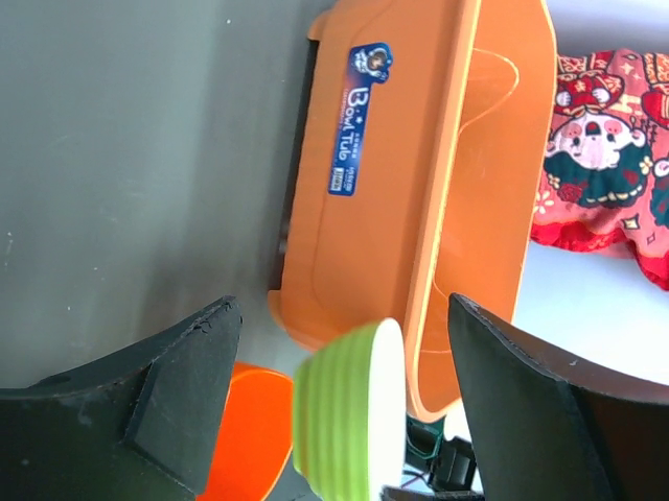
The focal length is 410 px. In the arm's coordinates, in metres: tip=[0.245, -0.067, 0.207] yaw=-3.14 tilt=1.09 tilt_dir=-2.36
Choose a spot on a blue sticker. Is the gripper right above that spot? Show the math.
Blue sticker: at (370, 62)
Spot straight below the gripper: (104, 247)
Error right in the image ≈ 0.169 m
Error up in the image ≈ 0.130 m
Image right, in the arm's axes = (cos(yaw), sin(yaw)) = (cos(-3.14), sin(-3.14)) = (-1.000, -0.002)
Image up, in the arm's axes = (-sin(yaw), cos(yaw)) = (0.002, -1.000)
Move = error right × image right + error up × image up = 0.169 × (-1.000, -0.002) + 0.130 × (0.002, -1.000) = (-0.169, -0.130) m
New position = tip + move = (0.245, -0.067) + (-0.169, -0.130) = (0.076, -0.197) m
Distance to move = √((-0.169)² + (-0.130)²) = 0.213 m
Lined up (within 0.02 m)? 0.213 ≥ 0.02, so no
